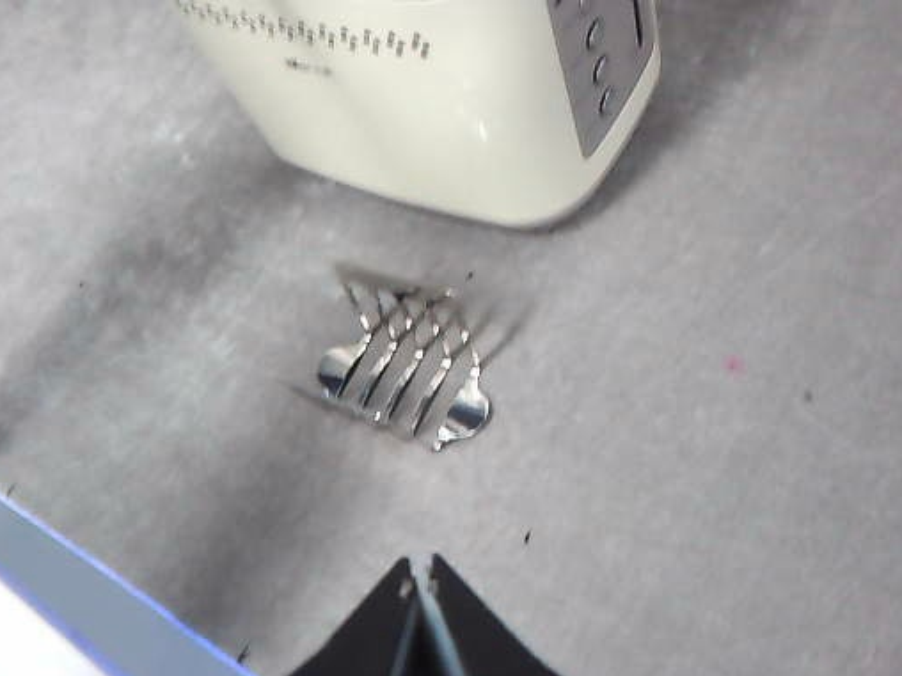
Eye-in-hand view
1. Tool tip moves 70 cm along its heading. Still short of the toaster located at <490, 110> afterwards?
nope
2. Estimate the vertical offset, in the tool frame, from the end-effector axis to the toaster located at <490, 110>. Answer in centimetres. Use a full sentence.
The up/down offset of the toaster located at <490, 110> from the tool axis, in the tool frame, is 7.2 cm up.
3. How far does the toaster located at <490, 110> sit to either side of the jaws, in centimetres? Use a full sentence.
The left/right gap between the gripper fingers and the toaster located at <490, 110> measures 3.2 cm right.
